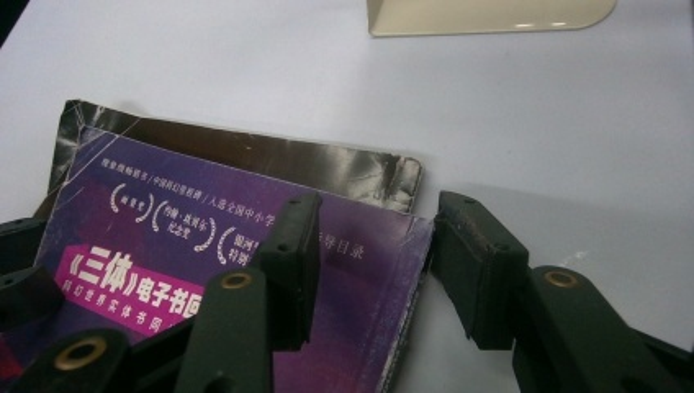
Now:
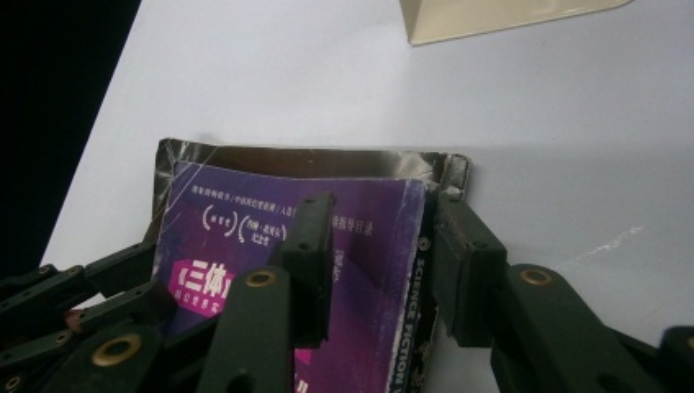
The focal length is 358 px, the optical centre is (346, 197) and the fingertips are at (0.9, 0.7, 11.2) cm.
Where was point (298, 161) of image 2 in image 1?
[234, 146]
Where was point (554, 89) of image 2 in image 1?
[512, 101]
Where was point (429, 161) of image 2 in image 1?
[381, 162]
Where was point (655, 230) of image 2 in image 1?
[599, 256]
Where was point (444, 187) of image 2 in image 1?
[393, 192]
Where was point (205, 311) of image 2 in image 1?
[100, 309]
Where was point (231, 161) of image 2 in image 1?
[154, 135]
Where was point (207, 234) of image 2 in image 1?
[113, 217]
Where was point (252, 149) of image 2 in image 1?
[182, 126]
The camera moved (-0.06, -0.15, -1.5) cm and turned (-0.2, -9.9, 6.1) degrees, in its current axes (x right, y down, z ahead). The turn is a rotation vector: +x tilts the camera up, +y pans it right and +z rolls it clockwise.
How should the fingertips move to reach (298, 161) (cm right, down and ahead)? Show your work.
Same point in image 1: (234, 146)
Lens distortion: small
Without the rotation = (234, 146) rotated by (0.2, 9.9, -6.1) degrees = (294, 155)
Shift in y = 155 − 161 = -6 px, too small to triangulate
Estimated depth ≈ 17.4 cm
Right of the camera = (x − centre x) × depth / focal length = (298 − 346) × 17.4 / 358 = -2.3 cm
Down from the camera = (y − centre y) × depth / focal length = (161 − 197) × 17.4 / 358 = -1.7 cm
Offset = (right, down, depth) − fingertips = (-2.3, -1.7, 17.4) − (0.9, 0.7, 11.2) = (-3.2, -2.4, 6.2) cm
Between the fingers? no
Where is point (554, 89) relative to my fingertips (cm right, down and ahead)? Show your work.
Same point in image 1: (512, 101)
Lens distortion: small
Without the rotation = (512, 101) rotated by (0.2, 9.9, -6.1) degrees = (582, 67)
Shift in x = 582 − 554 = 28 px
Pixels from centre = 582 − 346 = 236 px
Depth = (focal length × move right − pixels from centre × move ahead) / shift = (358 × (-0.06) − 236 × (-1.5)) / 28 = (-21.48 − (-354)) / 28 = 332.52 / 28 = 11.9 cm
Right of the camera = (x − centre x) × depth / focal length = (554 − 346) × 11.9 / 358 = 6.9 cm
Down from the camera = (y − centre y) × depth / focal length = (89 − 197) × 11.9 / 358 = -3.6 cm
Offset = (right, down, depth) − fingertips = (6.9, -3.6, 11.9) − (0.9, 0.7, 11.2) = (6.0, -4.3, 0.7) cm
Between the fingers? no
